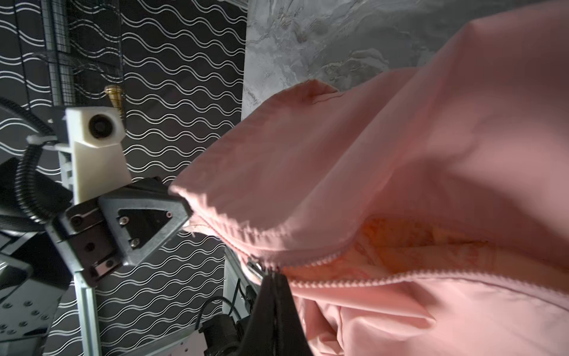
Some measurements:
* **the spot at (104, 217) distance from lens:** 17.6 cm
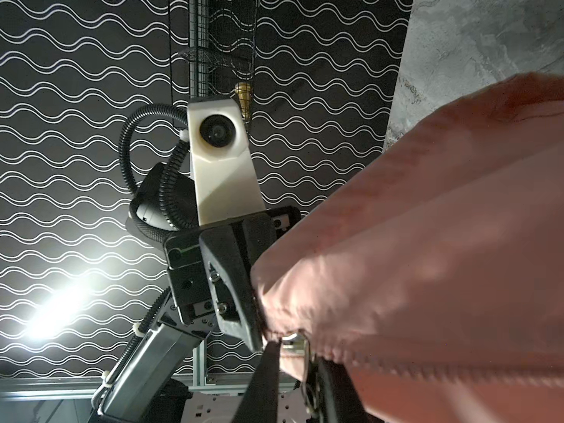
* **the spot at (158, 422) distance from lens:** 38.0 cm
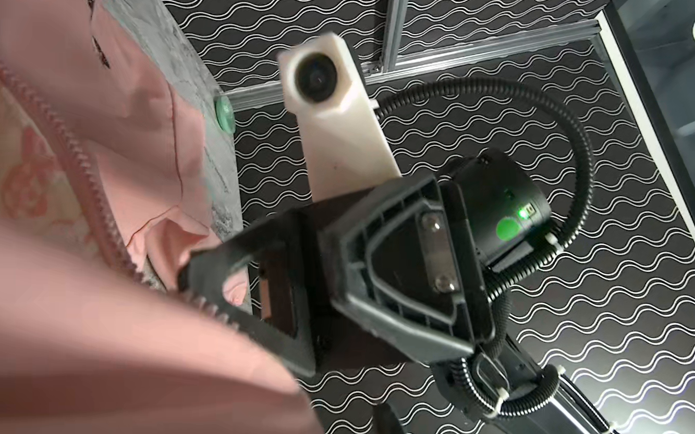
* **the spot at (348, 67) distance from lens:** 16.1 cm
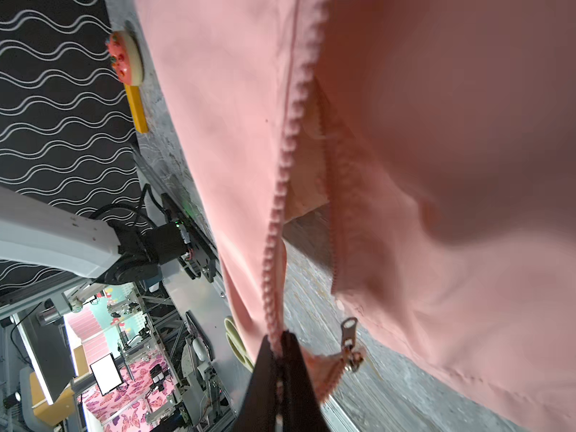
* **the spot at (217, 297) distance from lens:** 44.8 cm
